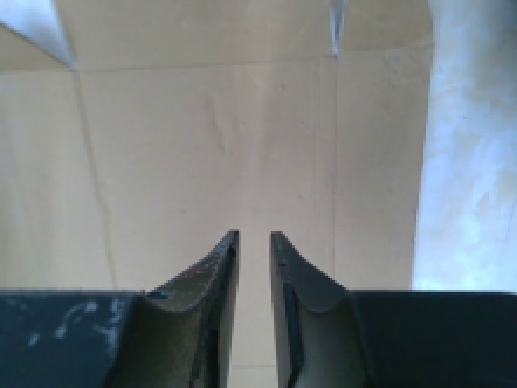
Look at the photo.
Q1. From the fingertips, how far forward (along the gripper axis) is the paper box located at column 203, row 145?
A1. Approx. 4 inches.

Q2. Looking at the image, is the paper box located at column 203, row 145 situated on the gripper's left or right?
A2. I'd say left.

